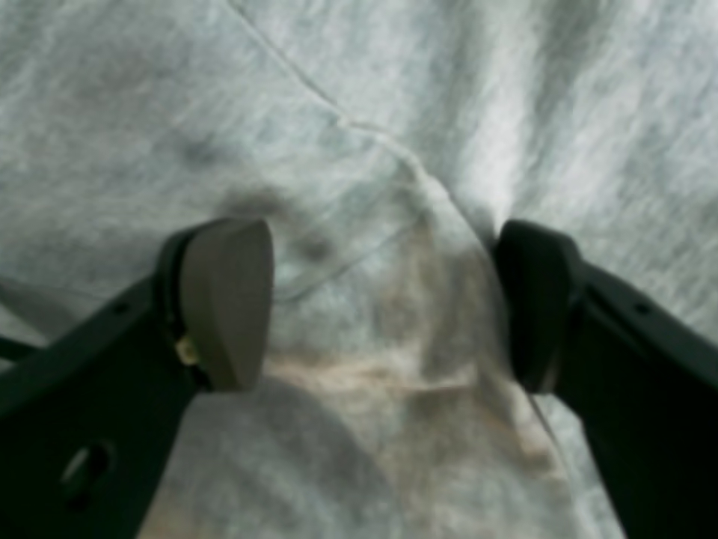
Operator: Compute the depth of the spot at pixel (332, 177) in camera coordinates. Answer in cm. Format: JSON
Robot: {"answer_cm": 12.6}
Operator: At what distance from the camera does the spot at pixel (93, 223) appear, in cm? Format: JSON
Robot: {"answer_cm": 13.5}
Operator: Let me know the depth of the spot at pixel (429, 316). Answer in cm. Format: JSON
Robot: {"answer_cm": 11.6}
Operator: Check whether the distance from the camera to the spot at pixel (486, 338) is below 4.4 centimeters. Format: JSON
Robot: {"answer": false}
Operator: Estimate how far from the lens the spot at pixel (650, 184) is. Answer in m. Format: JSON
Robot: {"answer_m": 0.117}
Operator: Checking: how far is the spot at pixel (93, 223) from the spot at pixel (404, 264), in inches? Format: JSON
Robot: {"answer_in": 4.0}
